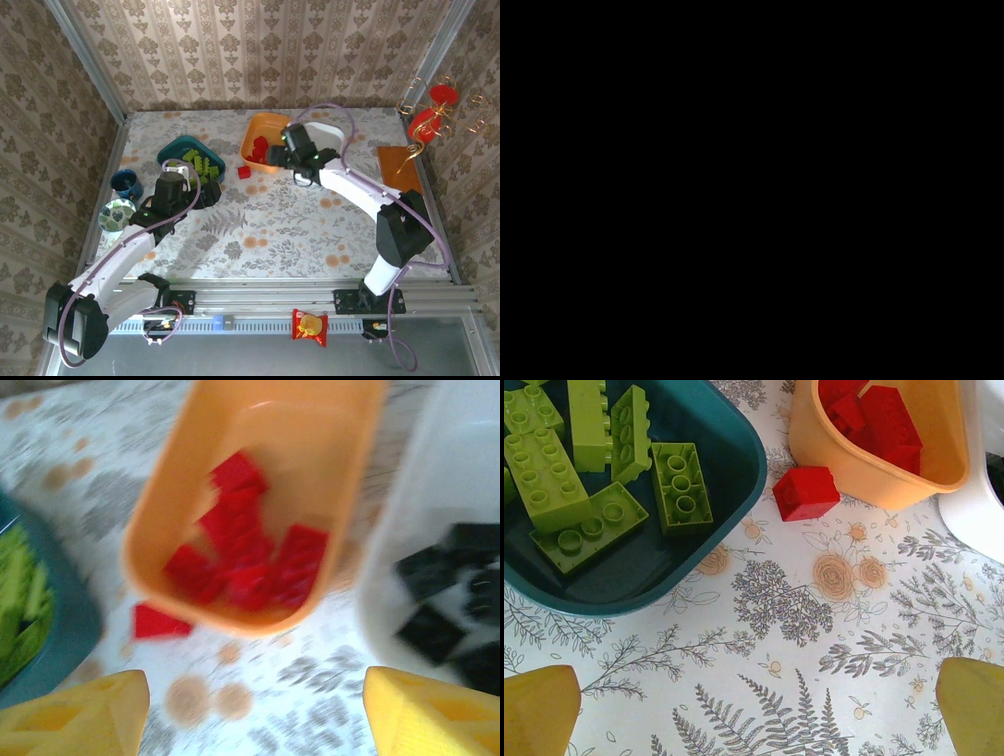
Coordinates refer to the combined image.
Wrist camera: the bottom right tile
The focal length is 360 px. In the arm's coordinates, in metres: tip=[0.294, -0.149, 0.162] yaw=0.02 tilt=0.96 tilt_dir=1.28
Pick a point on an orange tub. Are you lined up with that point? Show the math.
Orange tub: at (821, 446)
Going straight down, the gripper lands at: (660, 701)
Offset right in the picture ≈ 0.100 m
Offset up in the picture ≈ 0.184 m
Picture right, in the arm's axes = (cos(yaw), sin(yaw)) = (cos(0.02), sin(0.02)) = (1.000, 0.020)
Picture up, in the arm's axes = (-sin(yaw), cos(yaw)) = (-0.020, 1.000)
Move = offset right × picture right + offset up × picture up = 0.100 × (1.000, 0.020) + 0.184 × (-0.020, 1.000) = (0.096, 0.186) m
Goal = tip + move = (0.294, -0.149) + (0.096, 0.186) = (0.390, 0.037) m
Distance to move = √(0.096² + 0.186²) = 0.209 m
Lined up (within 0.02 m)? 0.209 ≥ 0.02, so no
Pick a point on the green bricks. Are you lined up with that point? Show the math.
Green bricks: at (563, 465)
Going straight down, the gripper lands at: (660, 701)
Offset right in the picture ≈ -0.074 m
Offset up in the picture ≈ 0.123 m
Picture right, in the arm's axes = (cos(yaw), sin(yaw)) = (cos(0.02), sin(0.02)) = (1.000, 0.020)
Picture up, in the arm's axes = (-sin(yaw), cos(yaw)) = (-0.020, 1.000)
Move = offset right × picture right + offset up × picture up = -0.074 × (1.000, 0.020) + 0.123 × (-0.020, 1.000) = (-0.076, 0.122) m
Goal = tip + move = (0.294, -0.149) + (-0.076, 0.122) = (0.218, -0.027) m
Distance to move = √((-0.076)² + 0.122²) = 0.144 m
Lined up (within 0.02 m)? 0.144 ≥ 0.02, so no
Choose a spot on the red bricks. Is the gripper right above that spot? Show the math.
Red bricks: at (872, 412)
Going straight down, the gripper lands at: (660, 701)
Offset right in the picture ≈ 0.155 m
Offset up in the picture ≈ 0.236 m
Picture right, in the arm's axes = (cos(yaw), sin(yaw)) = (cos(0.02), sin(0.02)) = (1.000, 0.020)
Picture up, in the arm's axes = (-sin(yaw), cos(yaw)) = (-0.020, 1.000)
Move = offset right × picture right + offset up × picture up = 0.155 × (1.000, 0.020) + 0.236 × (-0.020, 1.000) = (0.150, 0.239) m
Goal = tip + move = (0.294, -0.149) + (0.150, 0.239) = (0.444, 0.090) m
Distance to move = √(0.150² + 0.239²) = 0.282 m
Lined up (within 0.02 m)? 0.282 ≥ 0.02, so no
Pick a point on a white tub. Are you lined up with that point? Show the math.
White tub: at (978, 524)
Going straight down, the gripper lands at: (660, 701)
Offset right in the picture ≈ 0.278 m
Offset up in the picture ≈ 0.154 m
Picture right, in the arm's axes = (cos(yaw), sin(yaw)) = (cos(0.02), sin(0.02)) = (1.000, 0.020)
Picture up, in the arm's axes = (-sin(yaw), cos(yaw)) = (-0.020, 1.000)
Move = offset right × picture right + offset up × picture up = 0.278 × (1.000, 0.020) + 0.154 × (-0.020, 1.000) = (0.275, 0.160) m
Goal = tip + move = (0.294, -0.149) + (0.275, 0.160) = (0.569, 0.011) m
Distance to move = √(0.275² + 0.160²) = 0.318 m
Lined up (within 0.02 m)? 0.318 ≥ 0.02, so no
